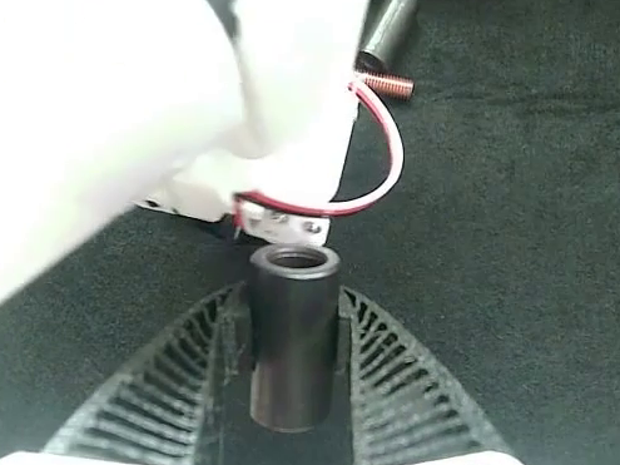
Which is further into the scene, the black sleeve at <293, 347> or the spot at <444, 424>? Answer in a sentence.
Of the black sleeve at <293, 347> and the spot at <444, 424>, the more remote from the camera is the black sleeve at <293, 347>.
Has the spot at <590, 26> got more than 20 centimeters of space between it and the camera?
yes
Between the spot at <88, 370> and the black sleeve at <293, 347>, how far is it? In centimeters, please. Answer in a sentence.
The distance separating the black sleeve at <293, 347> and the spot at <88, 370> is roughly 17.3 centimeters.
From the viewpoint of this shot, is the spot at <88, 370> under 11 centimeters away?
no
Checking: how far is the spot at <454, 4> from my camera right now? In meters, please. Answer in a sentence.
The range from the camera to the spot at <454, 4> is 0.264 meters.
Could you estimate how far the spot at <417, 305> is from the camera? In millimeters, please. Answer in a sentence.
In camera coordinates, the spot at <417, 305> has a depth of 245 millimeters.
